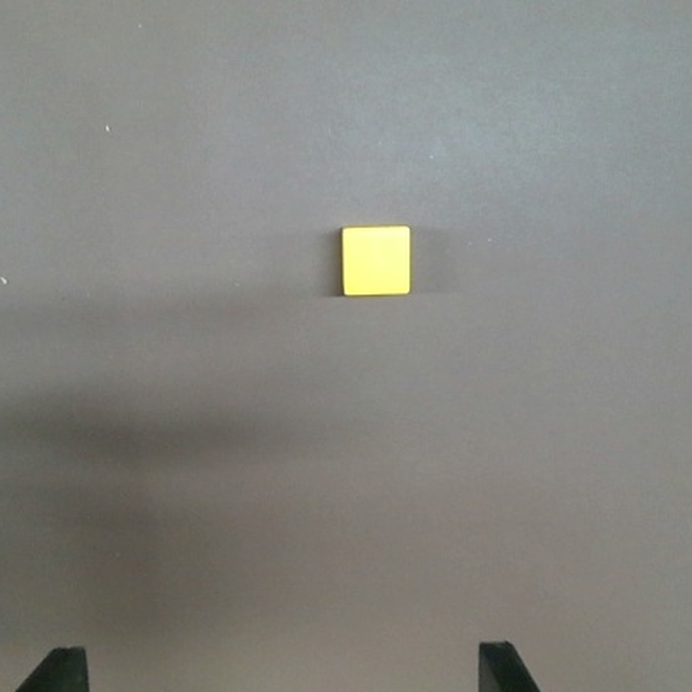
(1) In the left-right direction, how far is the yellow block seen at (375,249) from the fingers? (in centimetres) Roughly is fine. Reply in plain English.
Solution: About 5 centimeters to the right, I think.
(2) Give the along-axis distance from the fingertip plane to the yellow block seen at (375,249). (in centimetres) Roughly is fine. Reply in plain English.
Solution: The yellow block seen at (375,249): 37 centimeters.
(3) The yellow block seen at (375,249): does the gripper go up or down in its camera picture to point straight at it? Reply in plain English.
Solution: Up, as the camera sees it.
